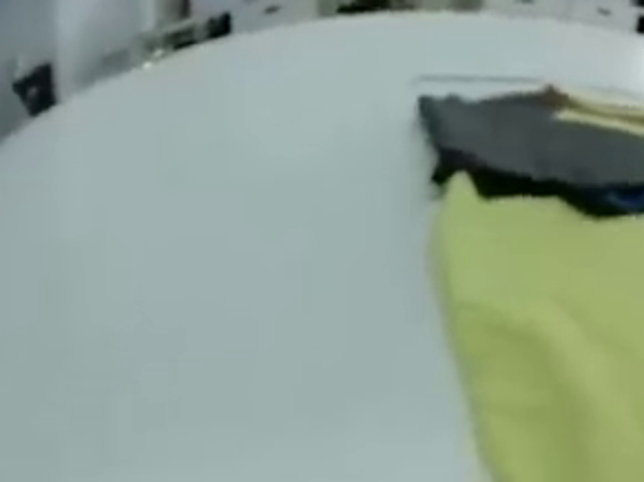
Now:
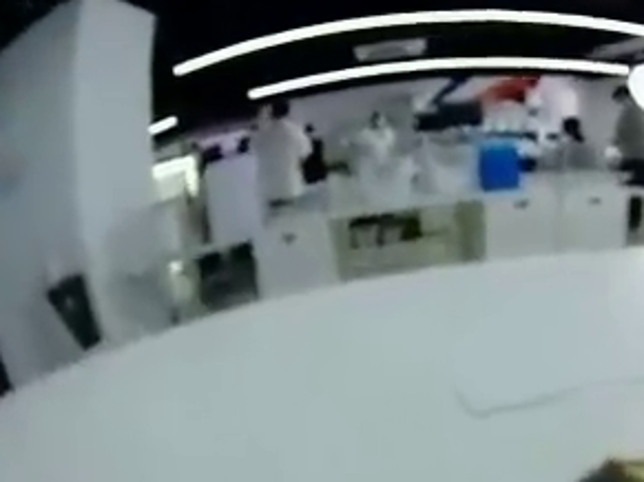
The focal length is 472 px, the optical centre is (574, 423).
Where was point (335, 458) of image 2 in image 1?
[255, 110]
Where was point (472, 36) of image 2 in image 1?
out of view
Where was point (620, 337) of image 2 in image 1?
[600, 65]
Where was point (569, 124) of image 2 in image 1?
out of view
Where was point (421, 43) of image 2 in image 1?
out of view
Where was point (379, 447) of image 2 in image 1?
[306, 100]
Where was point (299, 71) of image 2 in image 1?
out of view
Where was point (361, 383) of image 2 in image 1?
[308, 67]
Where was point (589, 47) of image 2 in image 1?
out of view
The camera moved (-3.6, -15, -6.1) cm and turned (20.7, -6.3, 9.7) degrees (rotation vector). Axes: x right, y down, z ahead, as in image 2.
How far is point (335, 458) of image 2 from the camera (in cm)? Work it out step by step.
Match in image 1: (255, 110)
Lens distortion: too large to triangulate
Depth: about 44.6 cm
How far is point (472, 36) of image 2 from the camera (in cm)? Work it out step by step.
Match in image 1: out of view, so can't triangulate
Depth: about 438.0 cm
